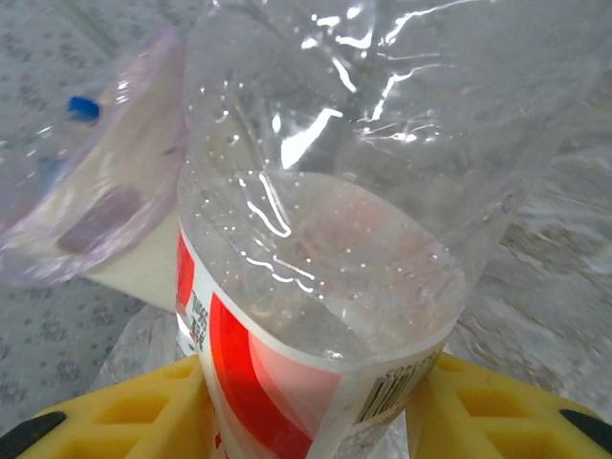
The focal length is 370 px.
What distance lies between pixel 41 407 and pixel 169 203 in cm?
63.5

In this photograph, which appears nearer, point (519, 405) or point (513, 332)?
point (519, 405)

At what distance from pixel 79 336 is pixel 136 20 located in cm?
61.2

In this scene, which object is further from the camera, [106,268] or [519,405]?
[106,268]

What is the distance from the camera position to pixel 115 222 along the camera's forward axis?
30.4 cm

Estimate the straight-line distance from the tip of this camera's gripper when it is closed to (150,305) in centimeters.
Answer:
71.6

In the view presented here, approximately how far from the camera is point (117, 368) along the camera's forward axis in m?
0.676

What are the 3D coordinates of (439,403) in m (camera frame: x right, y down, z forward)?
(0.023, 0.031, 0.065)

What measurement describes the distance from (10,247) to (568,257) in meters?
0.460

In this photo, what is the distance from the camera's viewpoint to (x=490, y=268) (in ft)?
1.171

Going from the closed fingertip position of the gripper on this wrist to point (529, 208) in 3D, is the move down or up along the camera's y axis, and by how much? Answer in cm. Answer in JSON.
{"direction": "up", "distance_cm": 5.6}

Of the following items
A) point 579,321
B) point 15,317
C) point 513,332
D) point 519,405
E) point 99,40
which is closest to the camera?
point 519,405

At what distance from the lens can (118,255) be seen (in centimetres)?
32.2

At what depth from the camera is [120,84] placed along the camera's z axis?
0.453m

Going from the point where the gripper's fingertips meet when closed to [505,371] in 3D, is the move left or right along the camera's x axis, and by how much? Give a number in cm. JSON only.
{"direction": "right", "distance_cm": 16.0}

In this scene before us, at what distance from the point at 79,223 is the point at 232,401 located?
28.2 centimetres

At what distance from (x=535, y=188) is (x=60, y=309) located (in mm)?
802

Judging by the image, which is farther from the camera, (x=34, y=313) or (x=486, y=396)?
(x=34, y=313)

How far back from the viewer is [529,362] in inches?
11.60

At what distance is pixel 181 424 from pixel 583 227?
374mm

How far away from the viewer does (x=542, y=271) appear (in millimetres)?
326

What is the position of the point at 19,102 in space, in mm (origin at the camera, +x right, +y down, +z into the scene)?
(-512, -226, 658)

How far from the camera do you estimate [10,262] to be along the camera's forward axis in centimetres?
29.7

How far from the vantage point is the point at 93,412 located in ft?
0.210

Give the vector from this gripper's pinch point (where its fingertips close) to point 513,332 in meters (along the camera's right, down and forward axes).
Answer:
(0.174, 0.051, 0.220)

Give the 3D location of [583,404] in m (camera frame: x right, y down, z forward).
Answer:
(0.195, 0.123, 0.261)

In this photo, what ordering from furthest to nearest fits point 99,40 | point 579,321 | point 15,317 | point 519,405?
point 99,40, point 15,317, point 579,321, point 519,405
